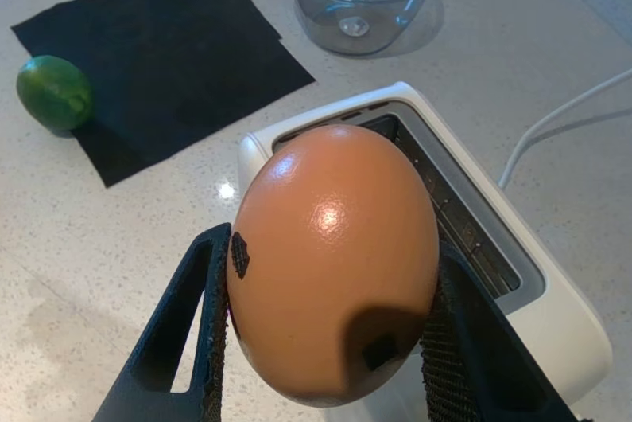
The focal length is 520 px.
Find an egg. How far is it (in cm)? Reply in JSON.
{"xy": [334, 236], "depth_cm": 7.9}
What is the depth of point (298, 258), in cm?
8.0
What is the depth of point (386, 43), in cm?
55.1
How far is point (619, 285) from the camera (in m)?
0.437
